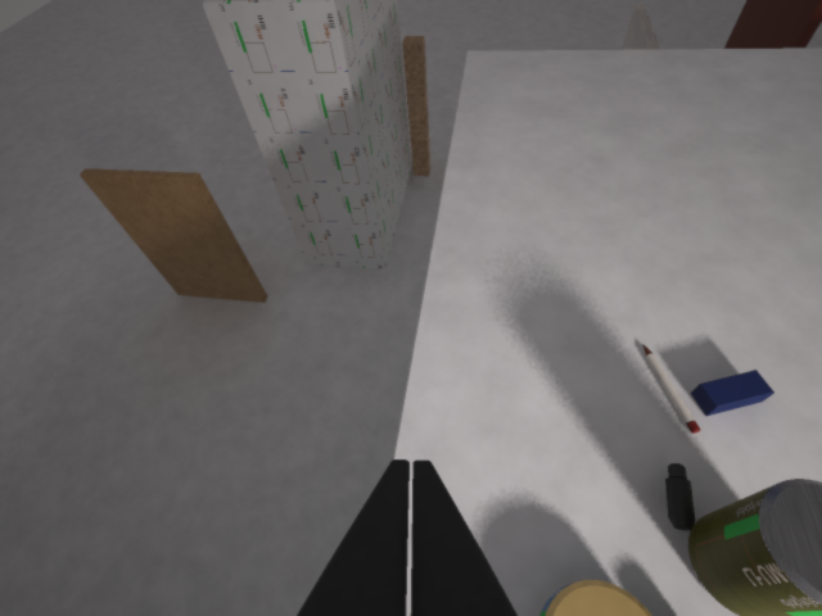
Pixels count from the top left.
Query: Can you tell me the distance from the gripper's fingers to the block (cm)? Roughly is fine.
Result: approx 42 cm
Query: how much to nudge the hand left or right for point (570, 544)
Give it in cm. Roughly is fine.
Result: Should be 13 cm right.
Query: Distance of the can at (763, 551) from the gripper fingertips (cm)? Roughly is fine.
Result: Looks like 28 cm.
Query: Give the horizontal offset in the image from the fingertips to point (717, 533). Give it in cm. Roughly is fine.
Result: 22 cm right.
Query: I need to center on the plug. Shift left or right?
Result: Right.
